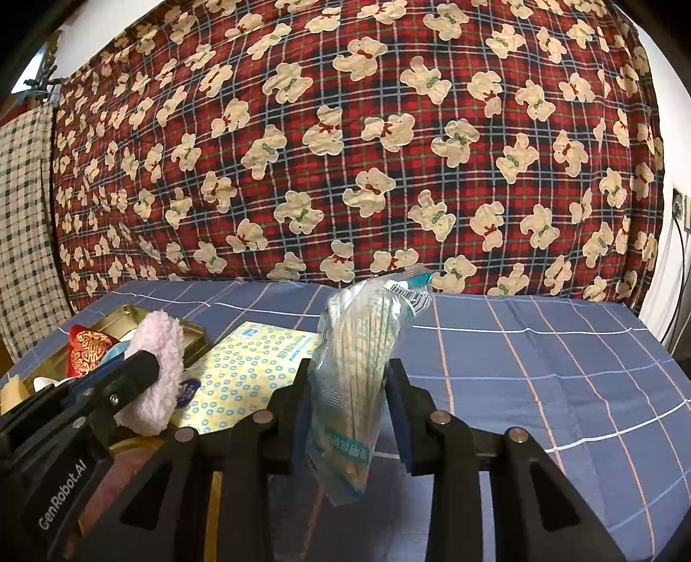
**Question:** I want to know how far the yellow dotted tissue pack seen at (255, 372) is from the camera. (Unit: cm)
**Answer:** Around 16.8 cm.

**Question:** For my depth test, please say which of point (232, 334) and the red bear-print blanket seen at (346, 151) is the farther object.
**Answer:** The more distant is the red bear-print blanket seen at (346, 151).

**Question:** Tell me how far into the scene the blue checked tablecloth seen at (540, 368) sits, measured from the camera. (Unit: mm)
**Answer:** Approximately 226 mm.

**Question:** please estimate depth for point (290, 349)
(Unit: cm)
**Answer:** Somewhere near 19.3 cm.

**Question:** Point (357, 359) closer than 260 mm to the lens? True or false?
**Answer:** true

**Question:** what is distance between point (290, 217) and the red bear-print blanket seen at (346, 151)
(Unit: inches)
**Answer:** Looks like 5.1 in.

